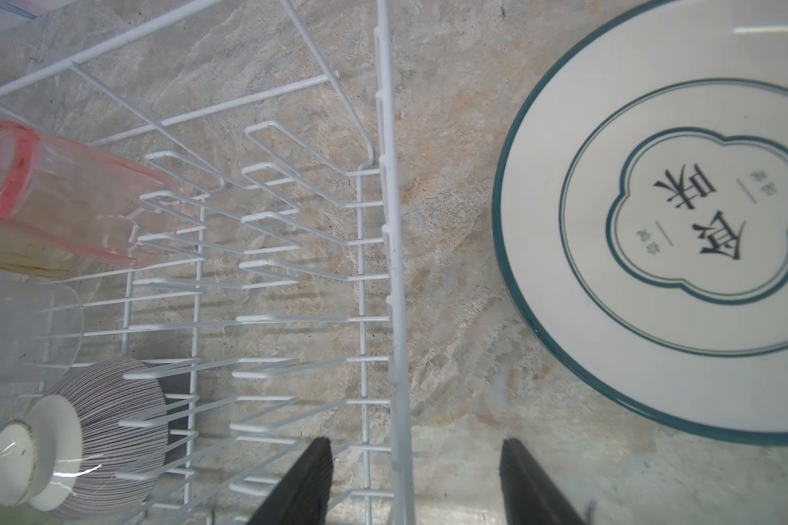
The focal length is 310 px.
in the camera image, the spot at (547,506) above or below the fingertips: below
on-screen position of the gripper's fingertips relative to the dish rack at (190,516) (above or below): above
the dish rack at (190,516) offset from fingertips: left: 18.3 centimetres, down: 19.3 centimetres, forward: 8.7 centimetres
